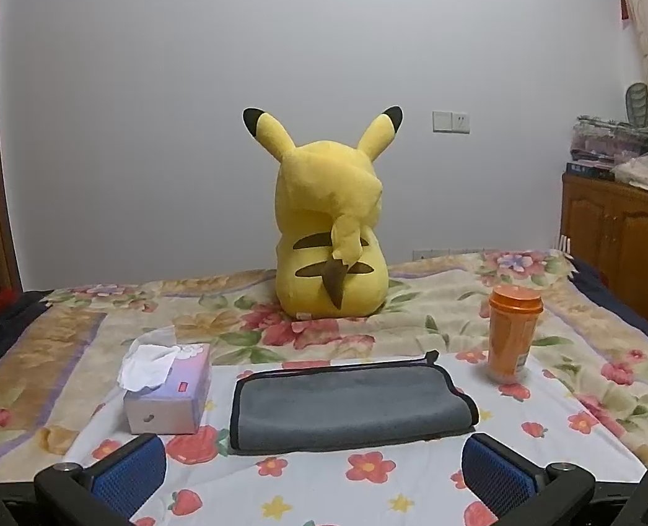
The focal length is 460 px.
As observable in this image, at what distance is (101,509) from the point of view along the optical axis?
2.75 inches

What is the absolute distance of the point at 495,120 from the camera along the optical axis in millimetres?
1895

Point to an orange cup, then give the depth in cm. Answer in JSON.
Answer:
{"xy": [515, 333], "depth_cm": 60.9}

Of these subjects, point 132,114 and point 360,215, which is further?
point 132,114

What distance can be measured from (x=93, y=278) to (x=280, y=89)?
1146 millimetres

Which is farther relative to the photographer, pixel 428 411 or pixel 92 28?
pixel 92 28

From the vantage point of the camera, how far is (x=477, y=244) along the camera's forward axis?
6.722 feet

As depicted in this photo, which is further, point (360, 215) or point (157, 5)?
point (157, 5)

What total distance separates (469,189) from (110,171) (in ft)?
5.093

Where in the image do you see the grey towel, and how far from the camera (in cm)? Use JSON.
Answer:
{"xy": [350, 408], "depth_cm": 56.2}

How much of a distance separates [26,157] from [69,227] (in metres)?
0.391

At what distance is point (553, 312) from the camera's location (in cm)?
94.2

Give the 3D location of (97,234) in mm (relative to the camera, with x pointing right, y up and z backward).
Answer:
(-979, 149, -1835)

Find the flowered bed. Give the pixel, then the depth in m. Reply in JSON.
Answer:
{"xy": [623, 349], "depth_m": 0.754}

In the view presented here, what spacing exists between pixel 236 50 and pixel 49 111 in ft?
2.764

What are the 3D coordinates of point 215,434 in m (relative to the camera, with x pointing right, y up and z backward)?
(-0.135, -0.209, -0.528)

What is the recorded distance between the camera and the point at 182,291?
3.649 feet

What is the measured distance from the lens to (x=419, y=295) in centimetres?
105.3

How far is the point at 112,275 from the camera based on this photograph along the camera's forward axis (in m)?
1.889

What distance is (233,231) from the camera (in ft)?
6.252

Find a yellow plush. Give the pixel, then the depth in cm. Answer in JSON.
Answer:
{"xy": [329, 237], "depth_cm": 91.5}

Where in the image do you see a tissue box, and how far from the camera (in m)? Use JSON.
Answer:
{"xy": [168, 395], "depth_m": 0.516}
